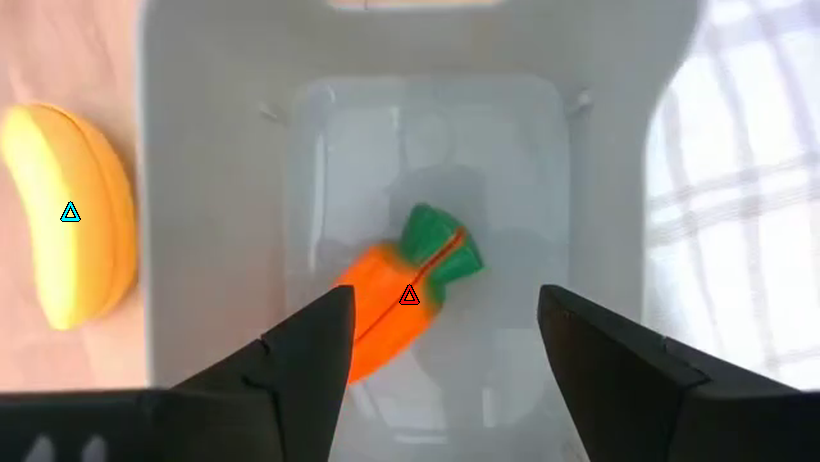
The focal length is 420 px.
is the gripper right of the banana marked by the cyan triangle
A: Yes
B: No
A
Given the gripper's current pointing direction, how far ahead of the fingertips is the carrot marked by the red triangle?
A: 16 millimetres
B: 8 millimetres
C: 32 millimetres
C
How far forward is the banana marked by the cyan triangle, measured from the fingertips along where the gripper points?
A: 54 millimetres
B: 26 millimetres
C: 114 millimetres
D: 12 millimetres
A
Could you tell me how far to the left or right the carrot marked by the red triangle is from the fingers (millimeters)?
12 millimetres to the left
